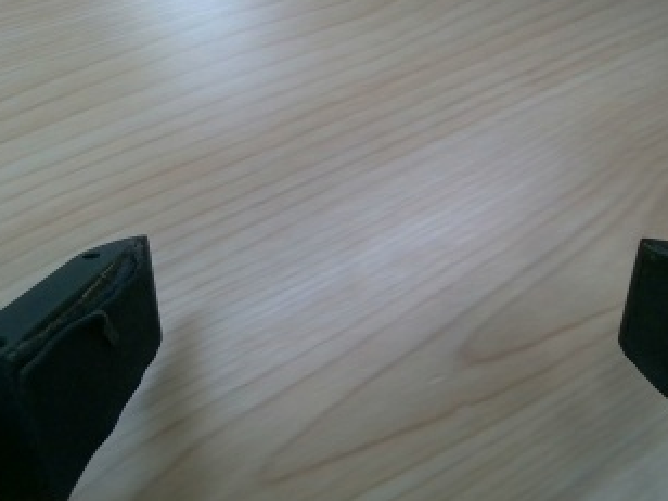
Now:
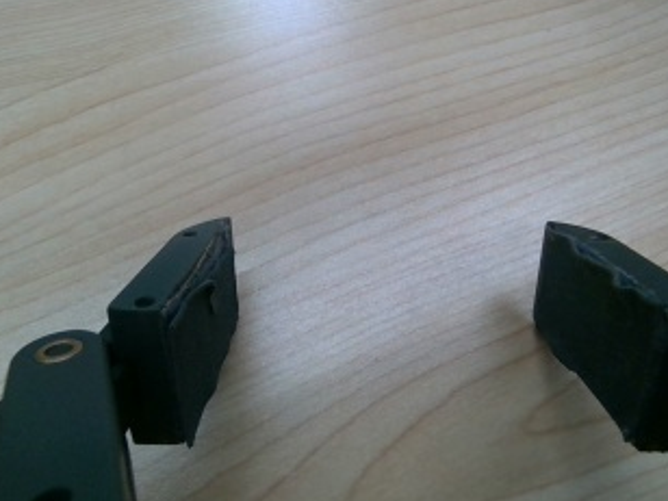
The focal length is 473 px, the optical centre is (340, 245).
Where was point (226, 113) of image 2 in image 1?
out of view
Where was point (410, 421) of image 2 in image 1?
[145, 486]
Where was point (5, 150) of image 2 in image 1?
out of view
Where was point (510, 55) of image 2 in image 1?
[288, 77]
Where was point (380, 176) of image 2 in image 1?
[137, 221]
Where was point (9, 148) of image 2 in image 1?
out of view
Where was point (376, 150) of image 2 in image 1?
[135, 193]
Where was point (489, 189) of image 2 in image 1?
[250, 223]
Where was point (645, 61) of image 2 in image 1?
[423, 73]
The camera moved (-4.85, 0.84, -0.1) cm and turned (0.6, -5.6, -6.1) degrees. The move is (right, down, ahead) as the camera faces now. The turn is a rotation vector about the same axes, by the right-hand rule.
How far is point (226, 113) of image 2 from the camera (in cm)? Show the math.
Match in image 1: out of view, so can't triangulate
Depth ~ 13.1 cm
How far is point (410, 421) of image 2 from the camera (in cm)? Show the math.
Match in image 1: (145, 486)
Lens distortion: small
With the camera's turn undone = (145, 486) rotated by (-0.6, 5.6, 6.1) degrees = (173, 464)
Parallax in x = 173 - 410 = -237 px
Pixels from centre = 173 - 340 = -167 px
Depth = (focal length * move right - pixels from centre * move ahead) / parallax = (473 * (-4.85) - (-167) * (-0.1)) / (-237) = (-2294.05 - 16.7) / (-237) = -2310.75 / (-237) = 9.8 cm
